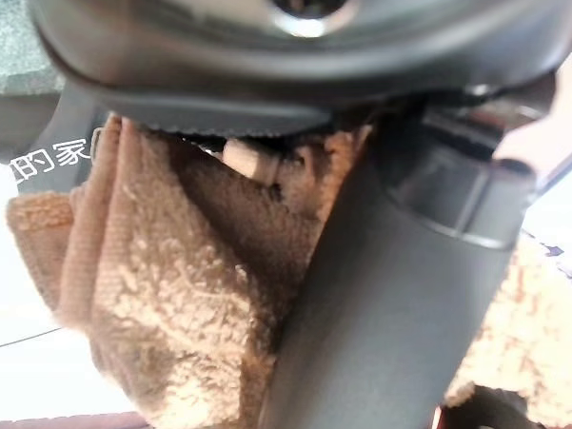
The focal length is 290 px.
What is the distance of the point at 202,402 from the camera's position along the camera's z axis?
0.260 ft

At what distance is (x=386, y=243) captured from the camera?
0.056m

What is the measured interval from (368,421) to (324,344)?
21 mm

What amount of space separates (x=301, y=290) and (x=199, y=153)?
1.75 inches

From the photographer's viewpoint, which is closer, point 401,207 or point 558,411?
point 401,207

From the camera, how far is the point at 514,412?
8.2cm

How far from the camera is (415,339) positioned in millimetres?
58

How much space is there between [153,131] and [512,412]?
131 mm

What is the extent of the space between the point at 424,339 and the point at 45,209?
104 millimetres

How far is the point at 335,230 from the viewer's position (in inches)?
2.55

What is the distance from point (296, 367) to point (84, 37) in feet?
0.257

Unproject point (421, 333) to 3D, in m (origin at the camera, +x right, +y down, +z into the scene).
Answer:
(0.028, 0.025, 0.058)

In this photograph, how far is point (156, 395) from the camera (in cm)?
7.6

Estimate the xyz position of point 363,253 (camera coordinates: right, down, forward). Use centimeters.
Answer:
(1.6, 0.8, 5.9)

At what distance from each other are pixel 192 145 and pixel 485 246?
0.071 metres

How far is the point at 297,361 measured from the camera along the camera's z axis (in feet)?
0.229

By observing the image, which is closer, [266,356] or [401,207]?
[401,207]

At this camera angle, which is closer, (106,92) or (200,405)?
(106,92)

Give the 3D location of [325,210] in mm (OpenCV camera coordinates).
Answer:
(10, -1, 75)

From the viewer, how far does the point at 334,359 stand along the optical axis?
63 millimetres

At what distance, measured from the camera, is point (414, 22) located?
0.141 feet
